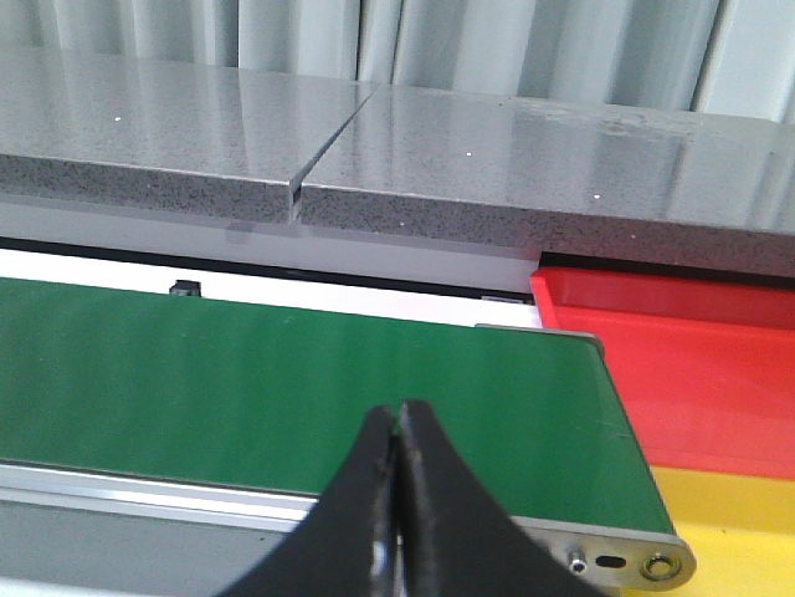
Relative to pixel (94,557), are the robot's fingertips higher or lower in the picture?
higher

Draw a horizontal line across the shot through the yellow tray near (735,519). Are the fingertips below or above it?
above

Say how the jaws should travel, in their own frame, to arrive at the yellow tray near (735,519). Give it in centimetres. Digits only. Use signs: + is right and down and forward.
(17.9, 15.9, 15.9)

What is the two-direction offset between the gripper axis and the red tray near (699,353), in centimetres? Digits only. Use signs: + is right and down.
(24.3, 15.2)

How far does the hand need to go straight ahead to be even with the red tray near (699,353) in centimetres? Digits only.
33.8

